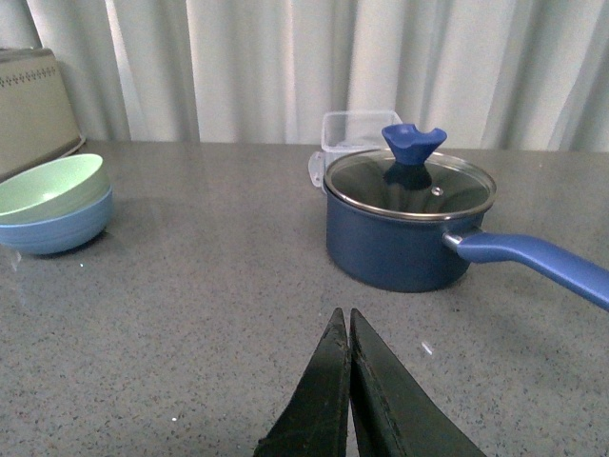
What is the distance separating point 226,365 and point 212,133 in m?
0.581

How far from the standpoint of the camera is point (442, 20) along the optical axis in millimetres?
647

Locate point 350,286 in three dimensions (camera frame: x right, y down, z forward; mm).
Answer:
(46, 53, 379)

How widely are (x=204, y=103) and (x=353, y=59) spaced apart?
0.296 meters

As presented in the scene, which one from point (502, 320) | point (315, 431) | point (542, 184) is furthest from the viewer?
point (542, 184)

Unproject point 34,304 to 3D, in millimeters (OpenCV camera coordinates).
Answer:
(-257, 68, 357)

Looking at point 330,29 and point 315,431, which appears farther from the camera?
point 330,29

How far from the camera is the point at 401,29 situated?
63.7 centimetres

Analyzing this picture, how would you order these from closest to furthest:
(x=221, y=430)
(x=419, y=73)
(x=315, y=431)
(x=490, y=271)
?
(x=315, y=431)
(x=221, y=430)
(x=490, y=271)
(x=419, y=73)

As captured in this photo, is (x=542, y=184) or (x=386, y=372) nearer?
(x=386, y=372)

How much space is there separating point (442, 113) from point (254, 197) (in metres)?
0.410

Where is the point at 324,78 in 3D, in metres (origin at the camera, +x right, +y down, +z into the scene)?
(0.037, -0.283, 0.691)

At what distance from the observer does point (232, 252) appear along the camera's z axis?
16.99 inches

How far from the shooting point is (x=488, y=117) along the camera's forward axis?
0.724m

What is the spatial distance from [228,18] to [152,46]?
15.5 centimetres

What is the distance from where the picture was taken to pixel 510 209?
524 mm

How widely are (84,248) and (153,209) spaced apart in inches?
4.29

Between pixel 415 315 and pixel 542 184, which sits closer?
pixel 415 315

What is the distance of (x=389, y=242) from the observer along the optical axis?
335 millimetres

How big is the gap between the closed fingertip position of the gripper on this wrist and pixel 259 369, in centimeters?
21.3

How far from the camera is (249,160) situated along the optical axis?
69.7 cm

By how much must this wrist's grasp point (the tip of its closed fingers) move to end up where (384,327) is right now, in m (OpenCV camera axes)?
(0.062, 0.060, 0.229)

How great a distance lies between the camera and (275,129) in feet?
2.526

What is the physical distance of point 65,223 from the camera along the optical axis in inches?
15.45

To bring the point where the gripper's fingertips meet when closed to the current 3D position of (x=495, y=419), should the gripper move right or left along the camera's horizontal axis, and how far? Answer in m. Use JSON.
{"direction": "right", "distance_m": 0.122}

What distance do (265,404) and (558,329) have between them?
258 millimetres

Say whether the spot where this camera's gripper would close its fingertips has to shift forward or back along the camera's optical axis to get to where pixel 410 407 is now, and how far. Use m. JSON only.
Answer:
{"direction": "back", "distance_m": 0.035}
